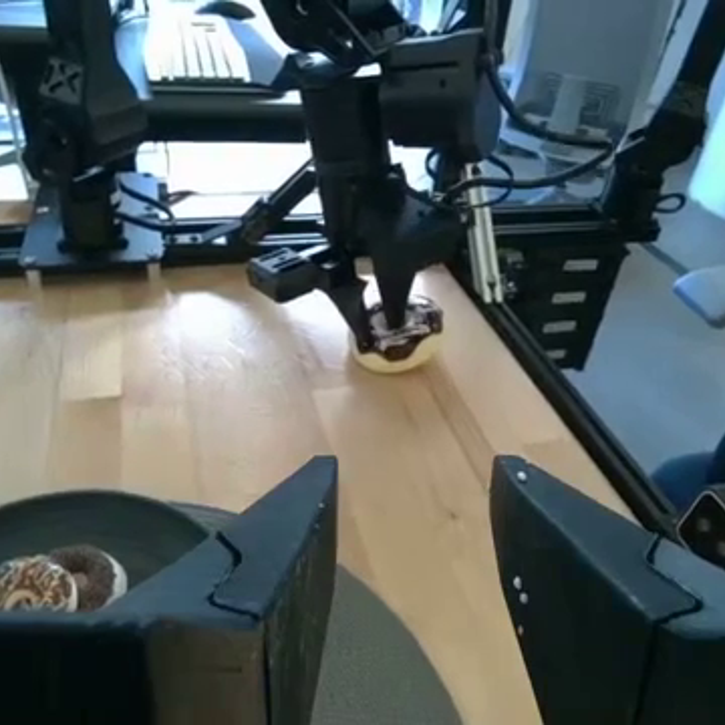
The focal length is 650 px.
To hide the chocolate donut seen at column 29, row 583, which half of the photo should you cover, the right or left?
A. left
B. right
A.
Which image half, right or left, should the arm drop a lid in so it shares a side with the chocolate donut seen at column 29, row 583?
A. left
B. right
A.
